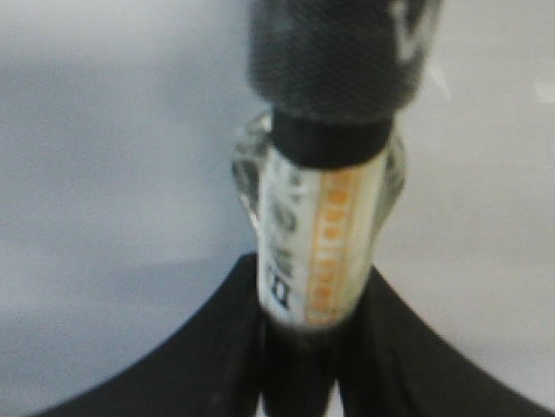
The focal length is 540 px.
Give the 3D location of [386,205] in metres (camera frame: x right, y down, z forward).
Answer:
(0.019, 0.000, 0.094)

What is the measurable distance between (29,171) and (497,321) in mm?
112

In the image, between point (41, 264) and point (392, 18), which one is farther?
point (41, 264)

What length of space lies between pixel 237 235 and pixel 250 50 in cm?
5.0

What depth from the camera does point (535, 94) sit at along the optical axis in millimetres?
86

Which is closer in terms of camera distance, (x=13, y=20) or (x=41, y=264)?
(x=13, y=20)

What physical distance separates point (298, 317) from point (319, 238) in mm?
18

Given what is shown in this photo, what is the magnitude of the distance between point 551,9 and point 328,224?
0.045 meters

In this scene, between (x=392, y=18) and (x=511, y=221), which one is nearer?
(x=392, y=18)

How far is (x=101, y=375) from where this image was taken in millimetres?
170

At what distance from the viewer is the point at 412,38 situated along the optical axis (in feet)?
0.224

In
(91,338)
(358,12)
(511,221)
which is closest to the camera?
(358,12)

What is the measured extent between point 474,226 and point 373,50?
5.6 centimetres

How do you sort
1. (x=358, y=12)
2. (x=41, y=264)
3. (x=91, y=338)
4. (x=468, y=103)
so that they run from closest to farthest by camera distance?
(x=358, y=12), (x=468, y=103), (x=41, y=264), (x=91, y=338)

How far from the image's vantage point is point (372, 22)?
0.217 ft

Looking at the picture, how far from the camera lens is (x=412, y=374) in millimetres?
76

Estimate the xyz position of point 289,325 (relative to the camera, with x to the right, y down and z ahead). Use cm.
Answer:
(0.2, 2.1, 9.8)

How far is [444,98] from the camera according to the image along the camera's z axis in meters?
0.088

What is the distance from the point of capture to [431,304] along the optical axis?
0.434ft

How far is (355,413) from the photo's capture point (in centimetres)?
9.6

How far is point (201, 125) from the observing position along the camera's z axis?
9.7 cm

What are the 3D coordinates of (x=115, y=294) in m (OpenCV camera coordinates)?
(-0.039, 0.021, 0.136)

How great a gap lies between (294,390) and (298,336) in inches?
0.60
